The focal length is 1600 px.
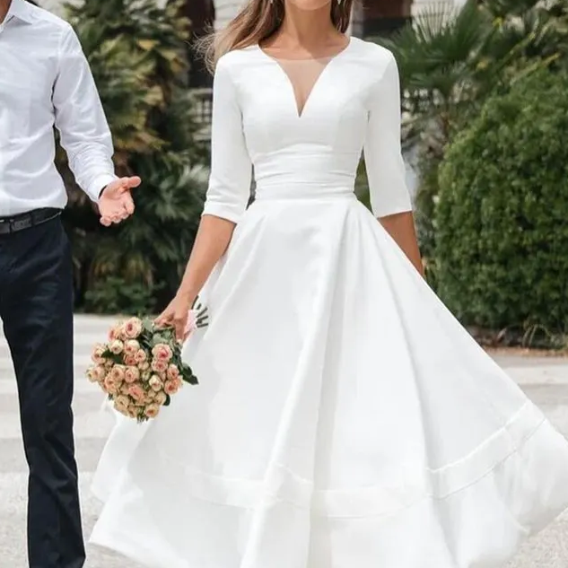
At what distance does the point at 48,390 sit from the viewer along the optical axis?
14.4 ft

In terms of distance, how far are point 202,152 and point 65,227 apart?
11.1 ft

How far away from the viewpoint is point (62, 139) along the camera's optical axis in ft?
15.4

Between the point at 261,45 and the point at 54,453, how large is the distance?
131cm

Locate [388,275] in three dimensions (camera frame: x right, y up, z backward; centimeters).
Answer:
(24, 2, -368)

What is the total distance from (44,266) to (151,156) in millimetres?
23078

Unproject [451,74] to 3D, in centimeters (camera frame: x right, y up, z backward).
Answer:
(170, 212, -1639)

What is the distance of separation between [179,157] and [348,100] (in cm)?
2396

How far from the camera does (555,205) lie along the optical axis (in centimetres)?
1364

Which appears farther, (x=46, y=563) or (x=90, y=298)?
(x=90, y=298)

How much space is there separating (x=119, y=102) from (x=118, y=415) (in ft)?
75.9

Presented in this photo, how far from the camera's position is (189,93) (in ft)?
96.5

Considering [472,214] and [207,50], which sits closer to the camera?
[207,50]

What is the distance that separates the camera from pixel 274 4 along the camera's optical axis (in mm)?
3886

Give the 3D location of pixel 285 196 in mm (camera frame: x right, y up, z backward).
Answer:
(4, 203, -3754)

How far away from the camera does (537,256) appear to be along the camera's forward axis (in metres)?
13.8

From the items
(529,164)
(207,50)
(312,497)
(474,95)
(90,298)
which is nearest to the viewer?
(312,497)

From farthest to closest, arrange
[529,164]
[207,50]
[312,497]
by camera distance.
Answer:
[529,164]
[207,50]
[312,497]

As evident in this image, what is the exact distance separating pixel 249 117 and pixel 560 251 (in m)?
10.3

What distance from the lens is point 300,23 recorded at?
3821 millimetres

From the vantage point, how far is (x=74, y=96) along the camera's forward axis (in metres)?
4.53

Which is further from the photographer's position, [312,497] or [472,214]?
[472,214]

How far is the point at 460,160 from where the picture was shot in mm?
14344
